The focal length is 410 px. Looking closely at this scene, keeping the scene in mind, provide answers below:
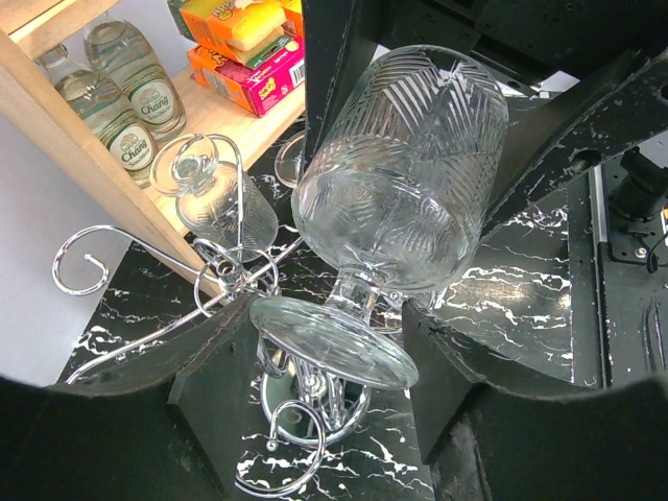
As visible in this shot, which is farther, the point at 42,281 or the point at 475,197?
the point at 42,281

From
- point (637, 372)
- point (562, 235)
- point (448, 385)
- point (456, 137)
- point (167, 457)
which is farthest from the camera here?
point (562, 235)

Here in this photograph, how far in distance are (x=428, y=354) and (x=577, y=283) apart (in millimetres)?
561

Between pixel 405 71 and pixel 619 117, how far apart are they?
65 millimetres

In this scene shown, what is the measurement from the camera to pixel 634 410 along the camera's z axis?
4.0cm

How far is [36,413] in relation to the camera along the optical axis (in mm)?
41

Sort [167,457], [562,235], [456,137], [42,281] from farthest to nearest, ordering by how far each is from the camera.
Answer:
[562,235]
[42,281]
[456,137]
[167,457]

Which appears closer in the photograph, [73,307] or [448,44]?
[448,44]

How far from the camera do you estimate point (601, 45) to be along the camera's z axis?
4.37 inches

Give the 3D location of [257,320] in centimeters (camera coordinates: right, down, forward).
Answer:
(-2.5, 2.1, 12.8)

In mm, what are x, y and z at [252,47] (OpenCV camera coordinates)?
(-96, -239, 467)

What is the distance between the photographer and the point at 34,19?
25.7 cm

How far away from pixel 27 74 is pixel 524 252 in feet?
1.964

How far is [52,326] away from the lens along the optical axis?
57.7 cm

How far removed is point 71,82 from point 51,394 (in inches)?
17.03

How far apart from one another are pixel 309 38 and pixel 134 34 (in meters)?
0.382

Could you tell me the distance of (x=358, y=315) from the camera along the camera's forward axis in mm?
128

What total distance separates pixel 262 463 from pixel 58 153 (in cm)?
42.3

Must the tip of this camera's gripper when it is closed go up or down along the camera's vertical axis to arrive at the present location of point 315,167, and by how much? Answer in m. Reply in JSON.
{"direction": "up", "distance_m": 0.049}

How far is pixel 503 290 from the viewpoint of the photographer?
0.576 metres

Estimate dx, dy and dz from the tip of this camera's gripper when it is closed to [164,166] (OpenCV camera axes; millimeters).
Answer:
(-128, -86, 159)

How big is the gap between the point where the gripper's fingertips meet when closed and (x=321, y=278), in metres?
0.477

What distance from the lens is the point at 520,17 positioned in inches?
4.61

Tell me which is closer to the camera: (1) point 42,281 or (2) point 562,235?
(1) point 42,281

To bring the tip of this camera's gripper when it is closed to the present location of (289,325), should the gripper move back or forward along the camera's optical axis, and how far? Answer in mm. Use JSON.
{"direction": "back", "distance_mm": 23}

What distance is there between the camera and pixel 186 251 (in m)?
0.460

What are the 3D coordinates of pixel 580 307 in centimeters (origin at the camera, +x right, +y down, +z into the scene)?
(33.6, 7.3, 55.3)
